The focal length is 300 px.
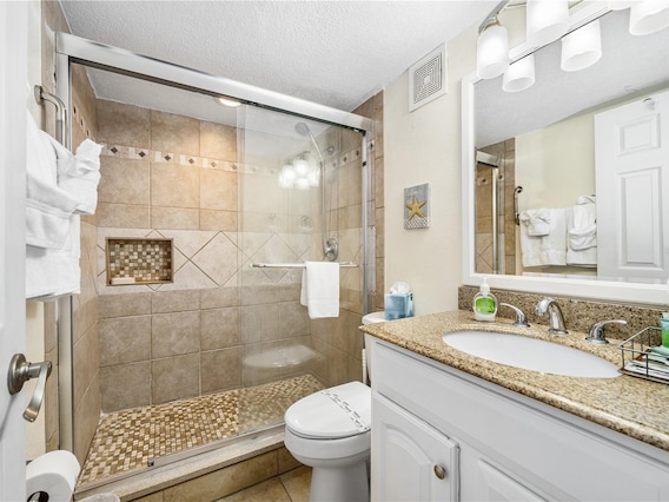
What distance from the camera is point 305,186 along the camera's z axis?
1.71m

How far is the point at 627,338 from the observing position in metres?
0.84

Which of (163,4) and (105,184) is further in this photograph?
(105,184)

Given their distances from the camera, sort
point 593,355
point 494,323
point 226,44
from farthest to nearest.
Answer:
point 226,44 > point 494,323 > point 593,355

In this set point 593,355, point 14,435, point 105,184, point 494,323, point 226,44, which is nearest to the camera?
point 14,435

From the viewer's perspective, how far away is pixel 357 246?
1912mm

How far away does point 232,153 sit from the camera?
235 cm

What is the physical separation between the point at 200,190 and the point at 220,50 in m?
1.02

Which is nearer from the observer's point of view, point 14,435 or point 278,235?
point 14,435

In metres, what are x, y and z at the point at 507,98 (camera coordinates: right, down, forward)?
(0.69, -0.61, 1.20)

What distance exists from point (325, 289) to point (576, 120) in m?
1.28

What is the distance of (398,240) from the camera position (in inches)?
66.5

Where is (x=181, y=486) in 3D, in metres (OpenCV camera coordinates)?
(-0.68, 1.05, 1.32)

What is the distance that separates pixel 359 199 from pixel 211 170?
119cm

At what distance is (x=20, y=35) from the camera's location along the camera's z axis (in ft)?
1.75

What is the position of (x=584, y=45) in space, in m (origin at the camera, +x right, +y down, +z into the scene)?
(0.78, -0.64, 0.95)

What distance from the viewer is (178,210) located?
215cm

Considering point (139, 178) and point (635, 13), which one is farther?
point (139, 178)

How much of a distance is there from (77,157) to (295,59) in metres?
1.12

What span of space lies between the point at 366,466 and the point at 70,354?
52.6 inches

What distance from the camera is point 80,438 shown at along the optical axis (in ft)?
4.50

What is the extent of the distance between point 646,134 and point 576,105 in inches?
8.9

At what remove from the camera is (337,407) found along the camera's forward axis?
132 centimetres
